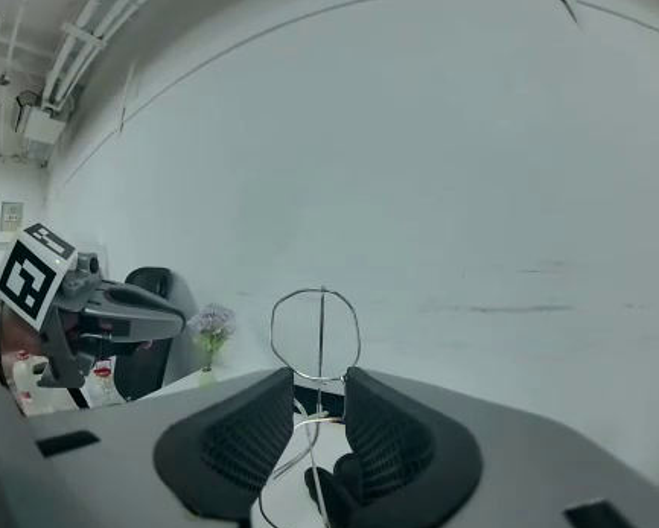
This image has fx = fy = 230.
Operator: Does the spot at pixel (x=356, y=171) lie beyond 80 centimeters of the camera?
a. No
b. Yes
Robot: a.
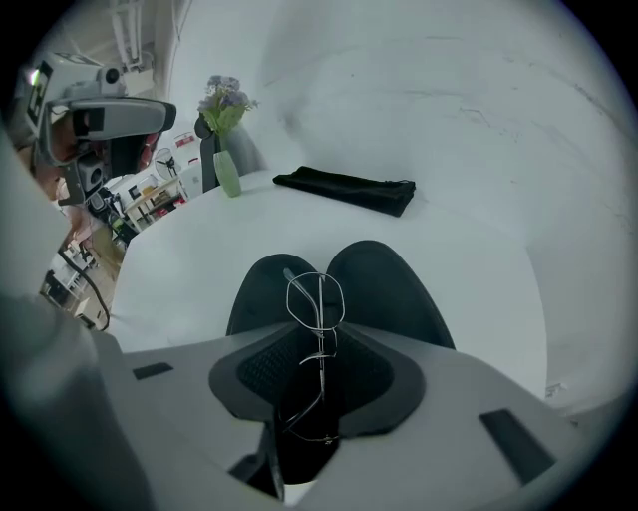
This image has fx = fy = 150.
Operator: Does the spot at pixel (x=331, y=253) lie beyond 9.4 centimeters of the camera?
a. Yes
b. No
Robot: a.
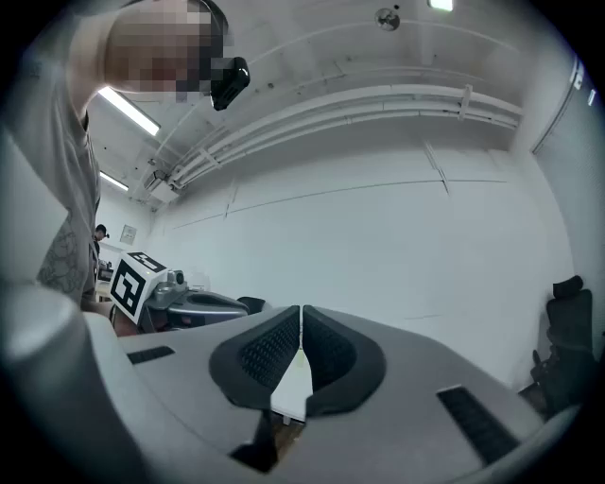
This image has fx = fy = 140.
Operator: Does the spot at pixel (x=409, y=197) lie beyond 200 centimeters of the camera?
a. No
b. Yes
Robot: a.
